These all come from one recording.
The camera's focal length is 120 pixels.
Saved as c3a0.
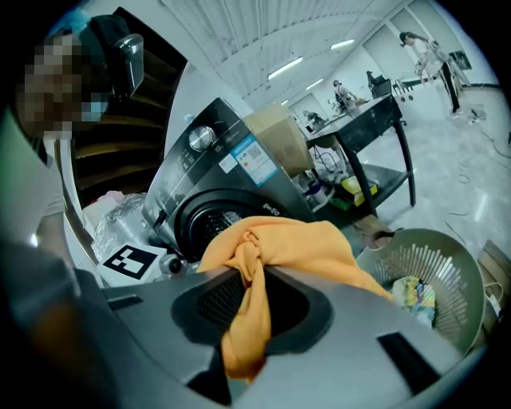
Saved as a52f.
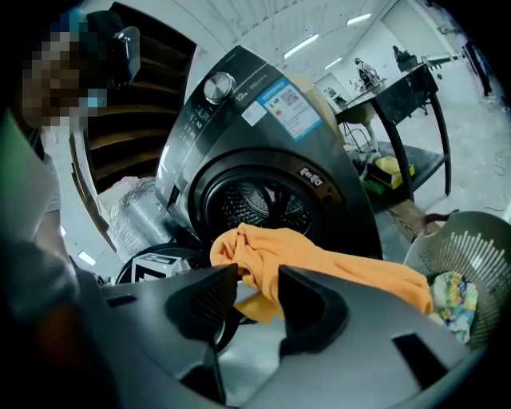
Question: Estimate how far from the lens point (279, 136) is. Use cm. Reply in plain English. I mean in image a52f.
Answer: Point (279, 136) sits about 20.0 centimetres away.

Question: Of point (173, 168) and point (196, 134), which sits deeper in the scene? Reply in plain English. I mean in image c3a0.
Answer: That would be point (173, 168).

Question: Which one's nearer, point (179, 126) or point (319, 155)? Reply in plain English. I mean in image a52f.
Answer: Point (319, 155), I think.

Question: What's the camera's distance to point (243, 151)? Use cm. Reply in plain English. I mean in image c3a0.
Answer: Its depth is about 27.3 centimetres.

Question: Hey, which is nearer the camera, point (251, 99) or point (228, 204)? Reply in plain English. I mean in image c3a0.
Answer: Point (228, 204) is the nearer one.

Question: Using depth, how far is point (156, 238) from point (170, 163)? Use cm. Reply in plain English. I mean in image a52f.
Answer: 45.9 centimetres

